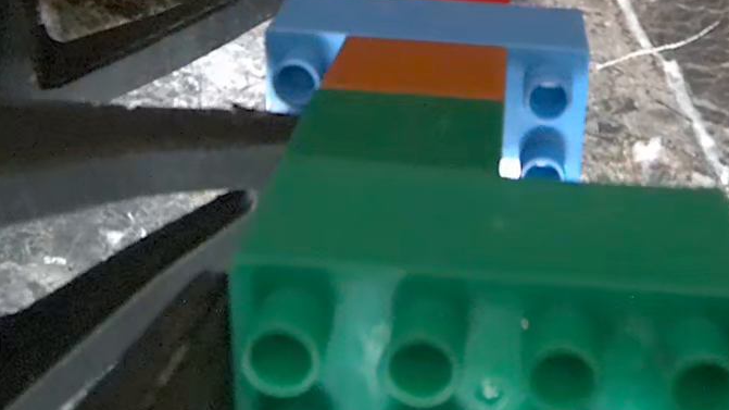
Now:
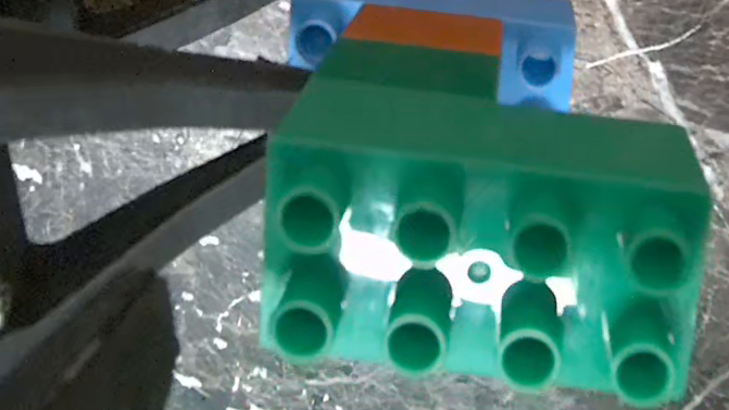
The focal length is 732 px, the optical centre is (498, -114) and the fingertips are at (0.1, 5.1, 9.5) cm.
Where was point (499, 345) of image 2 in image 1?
out of view
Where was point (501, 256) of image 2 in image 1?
[515, 380]
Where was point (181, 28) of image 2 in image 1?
[156, 59]
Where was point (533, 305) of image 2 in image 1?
out of view
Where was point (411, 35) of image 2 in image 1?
[401, 78]
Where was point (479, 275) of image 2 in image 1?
[489, 396]
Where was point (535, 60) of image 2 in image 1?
[543, 89]
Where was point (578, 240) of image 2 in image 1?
[606, 362]
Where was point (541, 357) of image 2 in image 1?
out of view
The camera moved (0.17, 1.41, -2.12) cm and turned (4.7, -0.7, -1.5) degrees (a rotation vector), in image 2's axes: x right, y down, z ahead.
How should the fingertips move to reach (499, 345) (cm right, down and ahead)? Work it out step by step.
Same point in image 1: out of view, so can't triangulate
Depth ≈ 10.5 cm
Right of the camera ≈ 0.0 cm
Down from the camera ≈ 6.1 cm
Offset = (right, down, depth) - fingertips = (0.0, 6.1, 10.5) - (0.1, 5.1, 9.5) = (-0.1, 1.0, 1.0) cm
Between the fingers? maybe
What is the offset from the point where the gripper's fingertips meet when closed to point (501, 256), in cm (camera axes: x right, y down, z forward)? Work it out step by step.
Same point in image 1: (515, 380)
Lens distortion: small
Without the rotation = (515, 380) rotated by (-4.7, 0.7, 1.5) degrees = (511, 473)
Shift in y = 473 - 256 = 217 px
Pixels from centre = 473 - (-114) = 587 px
Depth = (focal length · move down - pixels from centre · move ahead) / shift = (732 · 1.41 - 587 · (-2.12)) / 217 = (1032.12 - (-1244.44)) / 217 = 2276.56 / 217 = 10.5 cm
Right of the camera ≈ 0.0 cm
Down from the camera ≈ 4.9 cm
Offset = (right, down, depth) - fingertips = (0.0, 4.9, 10.5) - (0.1, 5.1, 9.5) = (-0.1, -0.2, 1.0) cm
Between the fingers? maybe
